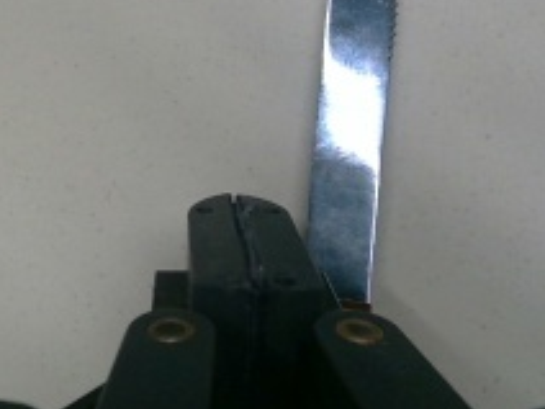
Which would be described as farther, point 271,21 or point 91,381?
point 271,21

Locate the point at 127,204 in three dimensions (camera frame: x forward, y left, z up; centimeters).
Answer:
(12.1, 3.2, 0.0)

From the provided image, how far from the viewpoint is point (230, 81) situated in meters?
0.129

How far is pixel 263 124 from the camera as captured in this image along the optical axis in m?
0.126

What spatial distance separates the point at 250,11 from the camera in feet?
0.437

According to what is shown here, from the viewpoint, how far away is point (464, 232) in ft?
0.396

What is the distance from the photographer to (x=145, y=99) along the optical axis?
0.417 feet

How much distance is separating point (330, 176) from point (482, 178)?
3.1cm

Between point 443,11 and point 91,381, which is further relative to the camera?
point 443,11

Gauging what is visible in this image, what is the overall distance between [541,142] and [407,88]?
0.029m

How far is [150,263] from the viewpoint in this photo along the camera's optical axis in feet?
0.385

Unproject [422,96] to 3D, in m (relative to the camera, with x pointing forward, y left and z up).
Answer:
(0.128, -0.032, 0.024)

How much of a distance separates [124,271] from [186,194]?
0.022 metres

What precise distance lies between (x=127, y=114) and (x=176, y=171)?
1.8 centimetres

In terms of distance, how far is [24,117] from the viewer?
125 millimetres

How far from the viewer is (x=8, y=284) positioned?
116 millimetres

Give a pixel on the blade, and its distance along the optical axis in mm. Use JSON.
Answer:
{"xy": [350, 104], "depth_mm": 127}
